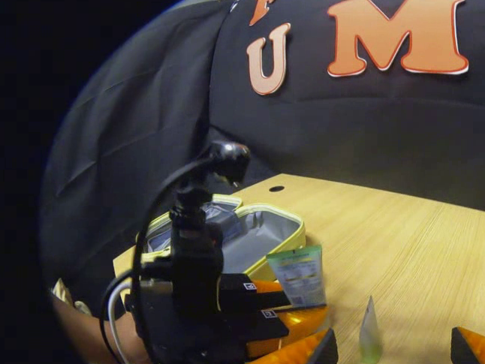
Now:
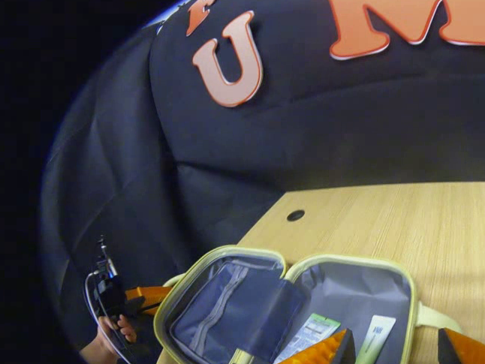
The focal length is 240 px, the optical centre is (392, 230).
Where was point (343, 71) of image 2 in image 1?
[334, 84]
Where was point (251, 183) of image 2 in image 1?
[256, 157]
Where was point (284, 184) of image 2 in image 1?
[281, 166]
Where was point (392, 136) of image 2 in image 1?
[358, 143]
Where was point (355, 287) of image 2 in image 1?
[276, 233]
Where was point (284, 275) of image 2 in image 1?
[235, 212]
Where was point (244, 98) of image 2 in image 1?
[269, 91]
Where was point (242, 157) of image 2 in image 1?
[257, 136]
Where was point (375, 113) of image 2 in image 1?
[349, 122]
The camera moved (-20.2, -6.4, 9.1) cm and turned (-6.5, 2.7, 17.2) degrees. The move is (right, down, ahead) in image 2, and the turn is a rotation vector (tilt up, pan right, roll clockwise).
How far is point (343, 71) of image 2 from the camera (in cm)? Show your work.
Match in image 1: (334, 84)
Lens distortion: too large to triangulate
Depth ≈ 35.9 cm
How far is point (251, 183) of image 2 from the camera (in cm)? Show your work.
Match in image 1: (256, 157)
Lens distortion: too large to triangulate
Depth ≈ 63.8 cm
